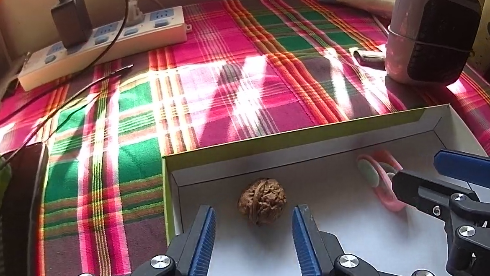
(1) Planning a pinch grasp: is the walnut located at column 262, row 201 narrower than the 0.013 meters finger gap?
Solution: no
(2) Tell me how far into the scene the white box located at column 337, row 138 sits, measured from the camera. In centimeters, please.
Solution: about 17.6 centimeters
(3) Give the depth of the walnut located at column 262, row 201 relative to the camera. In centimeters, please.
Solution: about 14.3 centimeters
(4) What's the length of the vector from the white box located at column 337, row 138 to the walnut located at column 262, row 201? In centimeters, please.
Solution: about 7.3 centimeters
